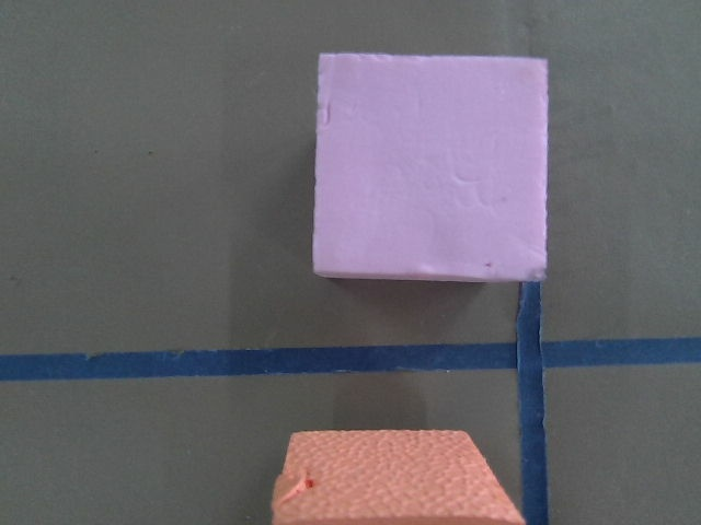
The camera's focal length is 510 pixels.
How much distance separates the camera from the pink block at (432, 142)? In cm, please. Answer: 13.5cm.
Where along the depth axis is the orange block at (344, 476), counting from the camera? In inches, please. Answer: 5.0in.
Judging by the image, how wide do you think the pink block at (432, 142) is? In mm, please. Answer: 61mm.
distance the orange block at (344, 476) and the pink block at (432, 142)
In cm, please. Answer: 8.9cm.
